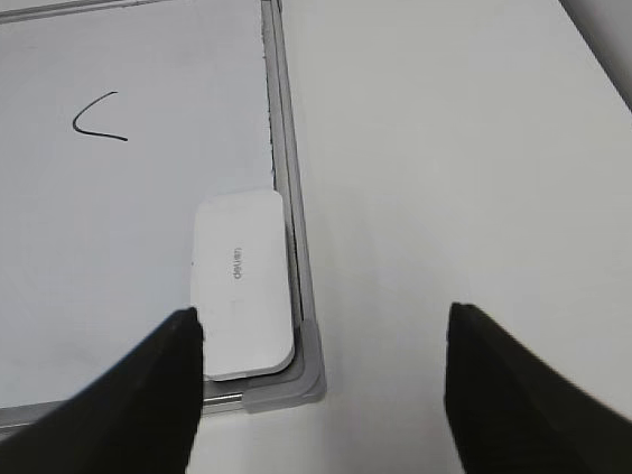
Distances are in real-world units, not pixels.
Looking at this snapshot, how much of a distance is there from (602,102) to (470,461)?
416 mm

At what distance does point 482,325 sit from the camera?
0.11 metres

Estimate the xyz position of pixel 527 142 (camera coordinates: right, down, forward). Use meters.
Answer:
(0.163, -0.073, 0.423)

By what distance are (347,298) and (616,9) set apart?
35.7cm

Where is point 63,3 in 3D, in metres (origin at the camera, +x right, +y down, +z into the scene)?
(-0.264, -0.244, 0.582)

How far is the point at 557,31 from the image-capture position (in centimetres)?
49.2

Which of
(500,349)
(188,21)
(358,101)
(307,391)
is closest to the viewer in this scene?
(500,349)

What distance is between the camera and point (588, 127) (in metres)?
0.42

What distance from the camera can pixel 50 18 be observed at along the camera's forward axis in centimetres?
57.2

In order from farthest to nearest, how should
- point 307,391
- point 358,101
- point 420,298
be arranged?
point 358,101 > point 420,298 > point 307,391

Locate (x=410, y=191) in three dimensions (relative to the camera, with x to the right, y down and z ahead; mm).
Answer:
(71, -34, 407)

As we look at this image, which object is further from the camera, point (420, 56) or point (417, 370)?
point (420, 56)

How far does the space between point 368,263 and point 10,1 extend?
50.4cm

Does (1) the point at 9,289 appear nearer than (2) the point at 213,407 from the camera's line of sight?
No

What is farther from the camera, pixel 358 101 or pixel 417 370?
pixel 358 101

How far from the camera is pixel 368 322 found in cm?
35.1

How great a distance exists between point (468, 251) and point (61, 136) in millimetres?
347

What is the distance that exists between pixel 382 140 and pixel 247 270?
16.5 cm

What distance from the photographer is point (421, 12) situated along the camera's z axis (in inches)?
20.70

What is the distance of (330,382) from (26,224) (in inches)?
10.20

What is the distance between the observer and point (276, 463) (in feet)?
1.01

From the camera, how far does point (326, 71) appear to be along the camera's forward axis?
492mm

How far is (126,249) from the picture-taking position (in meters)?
0.40
